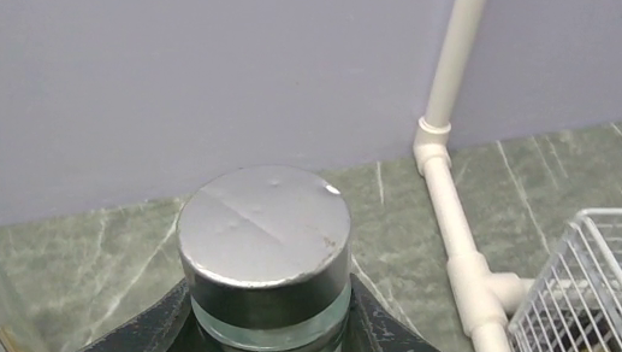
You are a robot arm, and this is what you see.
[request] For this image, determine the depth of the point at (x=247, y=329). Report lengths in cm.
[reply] 9.6 centimetres.
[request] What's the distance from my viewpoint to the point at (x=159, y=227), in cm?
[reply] 47.9 centimetres.
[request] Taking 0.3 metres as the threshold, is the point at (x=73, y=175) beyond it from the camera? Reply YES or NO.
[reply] YES.
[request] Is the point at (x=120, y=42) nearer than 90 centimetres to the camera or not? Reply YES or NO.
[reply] YES.
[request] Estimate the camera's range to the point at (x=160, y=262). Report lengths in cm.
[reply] 44.8 centimetres.
